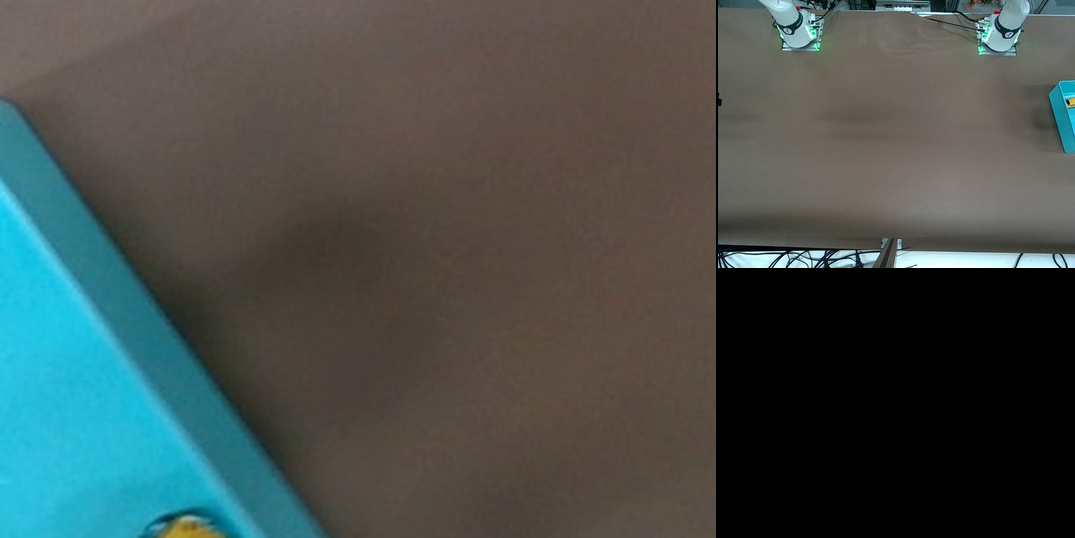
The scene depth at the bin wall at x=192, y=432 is 0.387 metres.
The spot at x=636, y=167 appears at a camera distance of 0.467 metres.
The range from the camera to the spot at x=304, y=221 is 0.457 metres.
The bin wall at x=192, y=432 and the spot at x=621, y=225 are 0.221 metres apart.
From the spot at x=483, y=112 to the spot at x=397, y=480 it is 0.185 metres.
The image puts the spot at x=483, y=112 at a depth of 0.450 metres.
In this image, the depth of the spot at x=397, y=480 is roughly 0.508 metres.
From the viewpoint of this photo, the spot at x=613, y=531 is 0.532 metres away.
